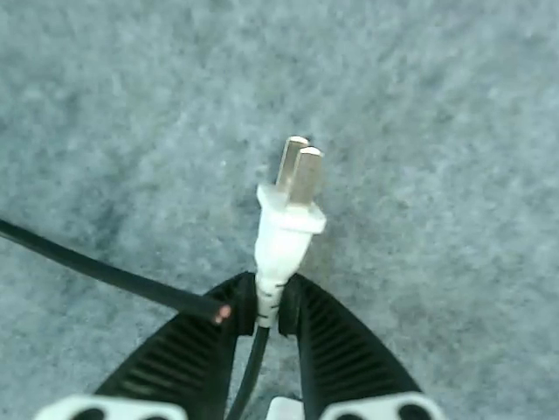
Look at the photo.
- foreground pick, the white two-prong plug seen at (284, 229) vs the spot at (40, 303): the white two-prong plug seen at (284, 229)
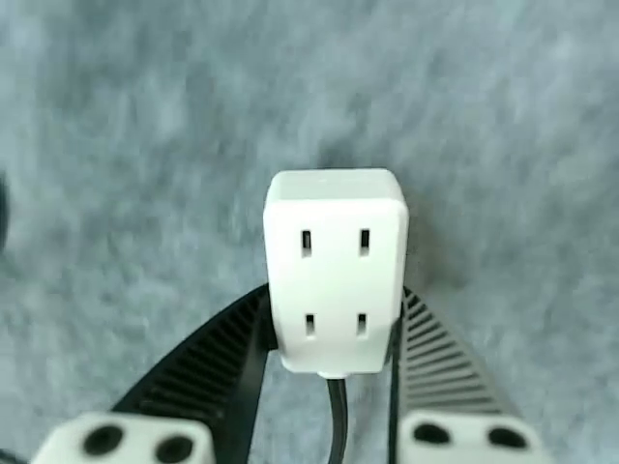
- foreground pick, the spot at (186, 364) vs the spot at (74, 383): the spot at (186, 364)
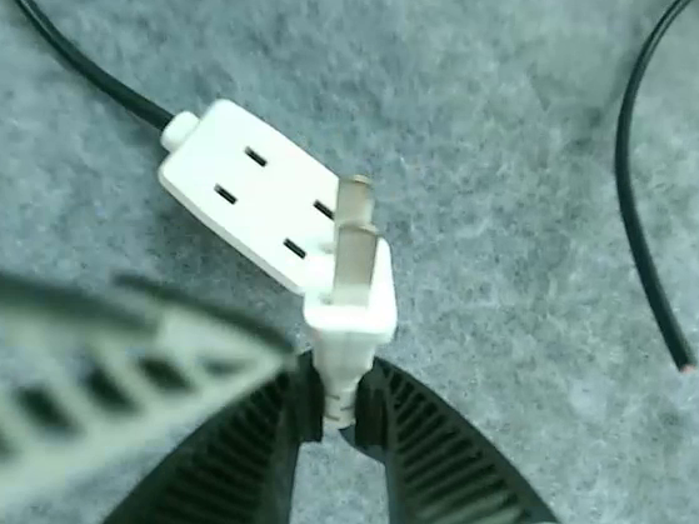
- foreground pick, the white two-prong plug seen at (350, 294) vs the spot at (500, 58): the white two-prong plug seen at (350, 294)
